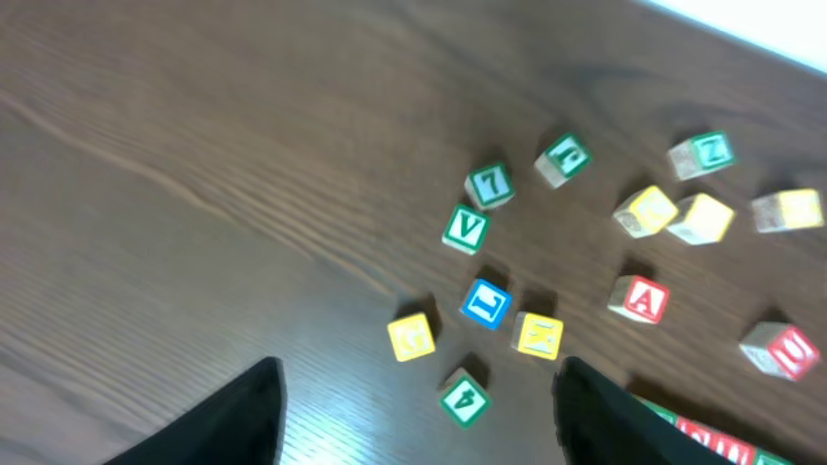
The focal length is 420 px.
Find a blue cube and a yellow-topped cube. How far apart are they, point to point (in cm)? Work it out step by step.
Blue cube: pixel (486, 304), depth ≈ 32.6 cm
Yellow-topped cube: pixel (702, 221), depth ≈ 33.3 cm
Gap across the image ≈ 18.6 cm
Depth gap = 33.3 − 32.6 = 0.7 cm
Total distance = √(gap across the image² + depth gap²) = √(18.6² + 0.7²) = 18.6 cm
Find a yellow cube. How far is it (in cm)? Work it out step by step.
Pixel: (408, 330)
Edge pixels: (405, 318), (417, 357)
Apparent size = √((417 − 405)² + (357 − 318)²) = 41 px
True size ≈ 3.0 cm
Distance = focal length × true size ÷ apparent size = 420 × 3.0 ÷ 41 = 30.7 cm
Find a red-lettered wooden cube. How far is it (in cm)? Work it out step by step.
Pixel: (777, 346)
Edge pixels: (760, 370), (800, 330)
Apparent size = √((800 − 760)² + (370 − 330)²) = 57 px
True size ≈ 4.4 cm
Distance = focal length × true size ÷ apparent size = 420 × 4.4 ÷ 57 = 32.4 cm
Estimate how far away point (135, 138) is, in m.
0.379
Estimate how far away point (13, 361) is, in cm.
35.3
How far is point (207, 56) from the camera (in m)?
0.390
